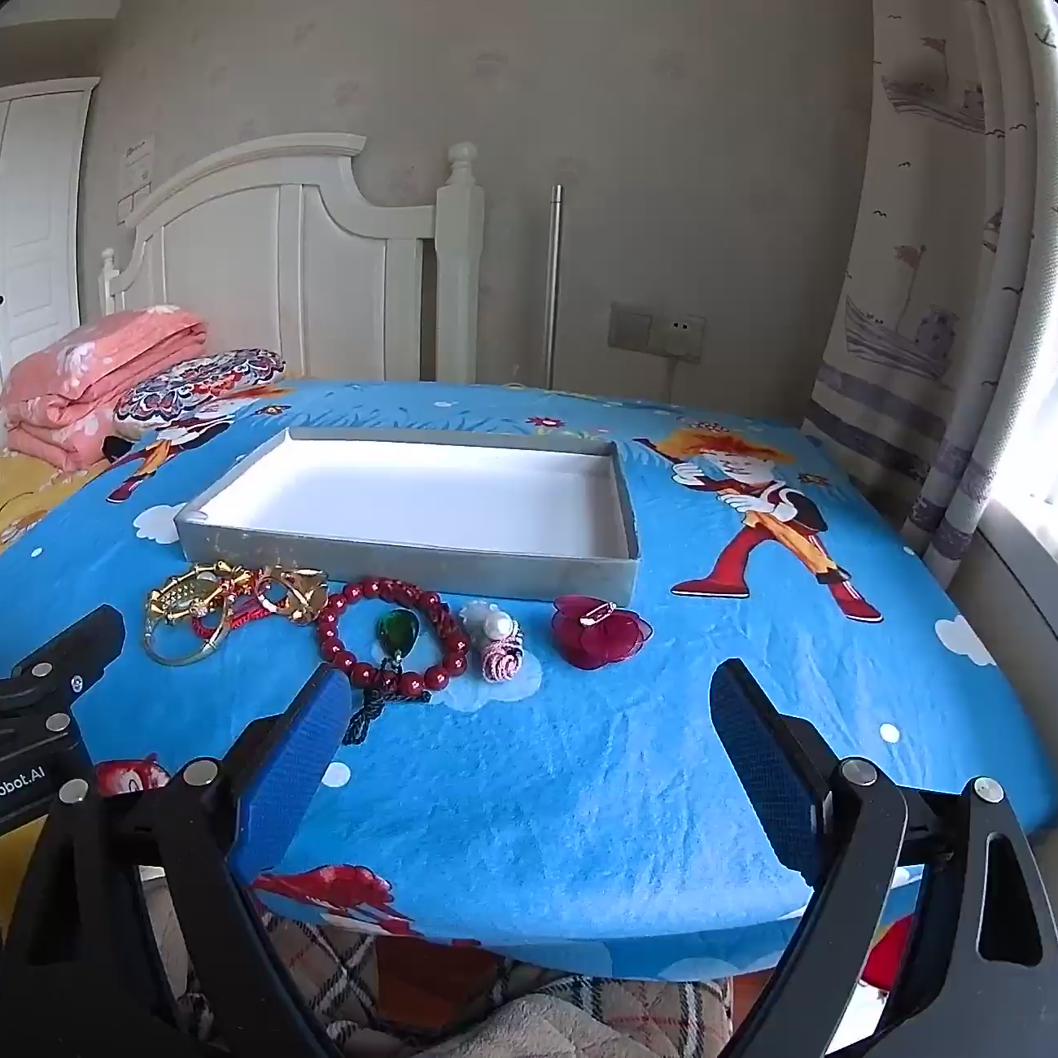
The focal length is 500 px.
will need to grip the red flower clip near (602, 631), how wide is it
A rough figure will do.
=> 5 cm.
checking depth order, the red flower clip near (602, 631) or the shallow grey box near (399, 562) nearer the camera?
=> The red flower clip.
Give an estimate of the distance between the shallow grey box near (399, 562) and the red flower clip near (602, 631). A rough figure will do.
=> 12 cm.
